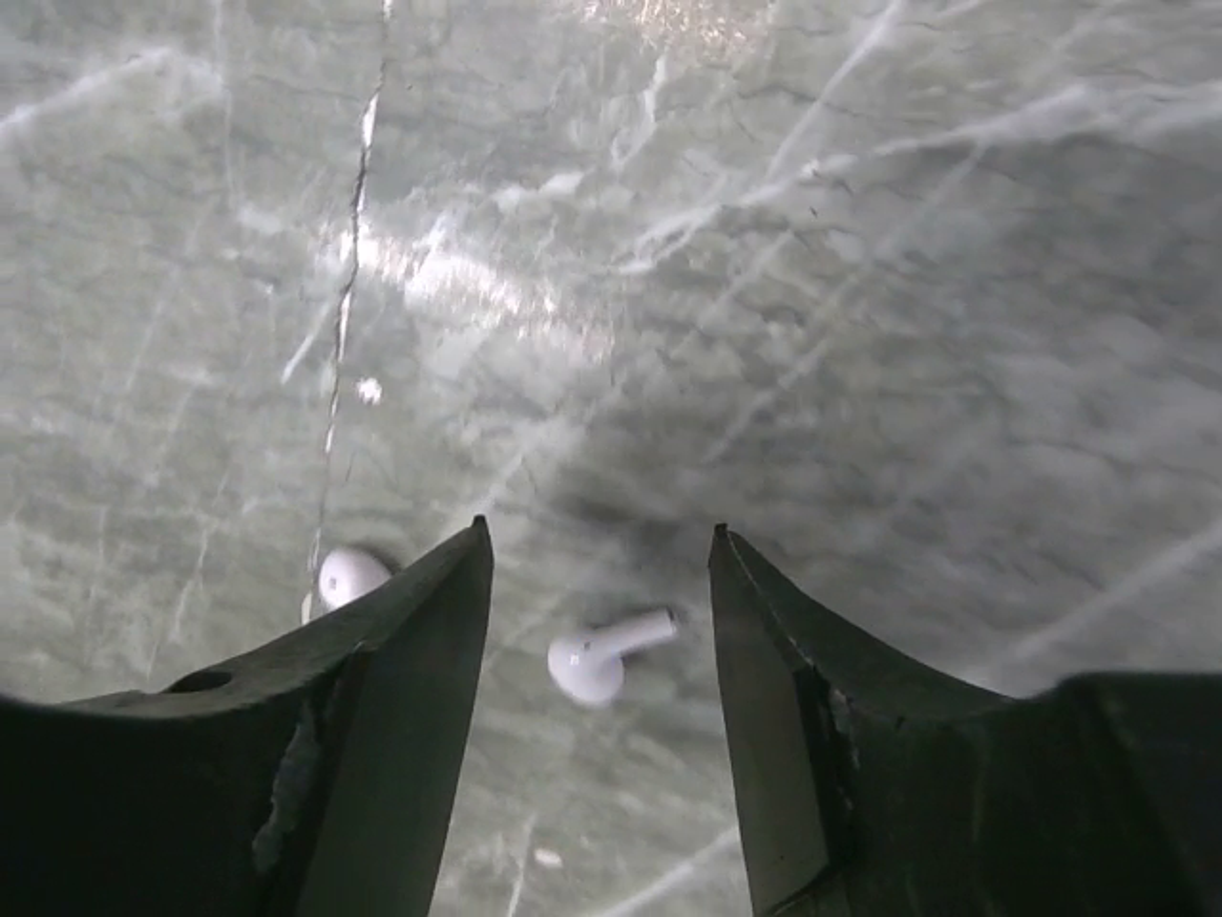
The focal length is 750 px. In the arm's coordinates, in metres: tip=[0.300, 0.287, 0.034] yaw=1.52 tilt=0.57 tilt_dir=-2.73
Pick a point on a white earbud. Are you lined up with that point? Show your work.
White earbud: at (350, 574)
Going straight down, the gripper lands at: (623, 510)
Error right in the image ≈ -0.066 m
Error up in the image ≈ -0.020 m
Image right, in the arm's axes = (cos(yaw), sin(yaw)) = (cos(1.52), sin(1.52)) = (0.051, 0.999)
Image up, in the arm's axes = (-sin(yaw), cos(yaw)) = (-0.999, 0.051)
Move = error right · image right + error up · image up = -0.066 · (0.051, 0.999) + (-0.020) · (-0.999, 0.051) = (0.017, -0.067) m
New position = tip + move = (0.300, 0.287) + (0.017, -0.067) = (0.317, 0.220) m
Distance to move = √(0.017² + (-0.067)²) = 0.069 m
Lined up (within 0.02 m)? 0.069 ≥ 0.02, so no
